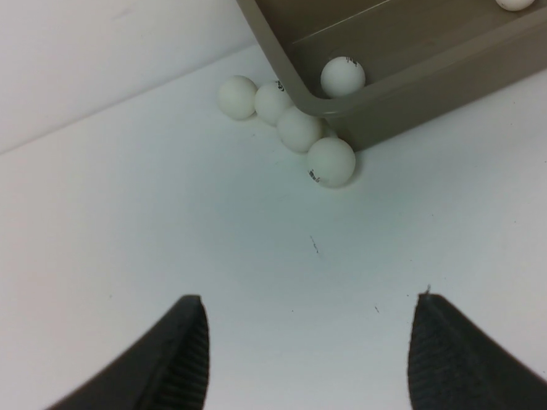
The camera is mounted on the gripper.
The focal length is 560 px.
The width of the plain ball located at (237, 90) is 3.3 cm.
